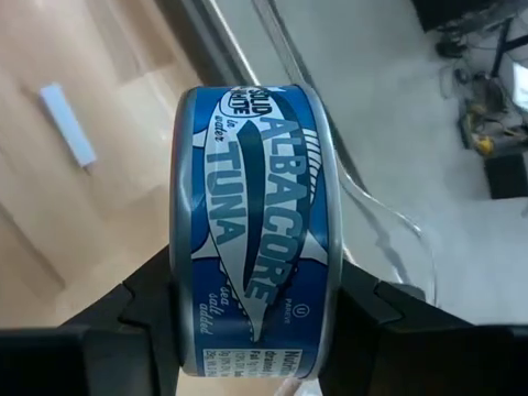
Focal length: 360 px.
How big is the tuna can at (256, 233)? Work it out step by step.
Physical span ~ 6.9 cm
Edge pixels: (256, 87), (256, 376)
Span in the image = 376 - 87 = 289 px
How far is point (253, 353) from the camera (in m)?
0.08
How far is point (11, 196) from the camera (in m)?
0.16
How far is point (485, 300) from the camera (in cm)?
230.0
